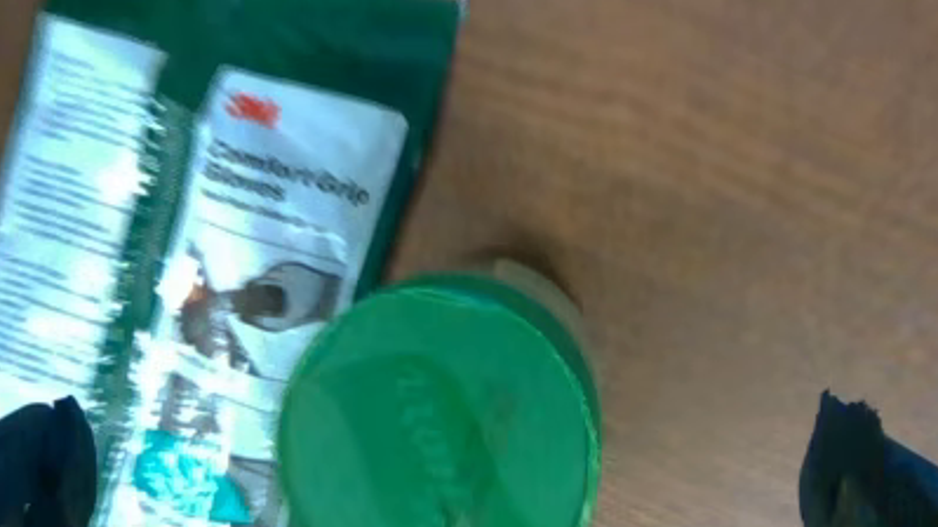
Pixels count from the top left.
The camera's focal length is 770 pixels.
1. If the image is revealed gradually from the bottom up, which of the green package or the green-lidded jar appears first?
the green-lidded jar
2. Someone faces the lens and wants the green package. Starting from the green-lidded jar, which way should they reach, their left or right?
right
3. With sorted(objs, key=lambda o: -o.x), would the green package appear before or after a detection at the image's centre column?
after
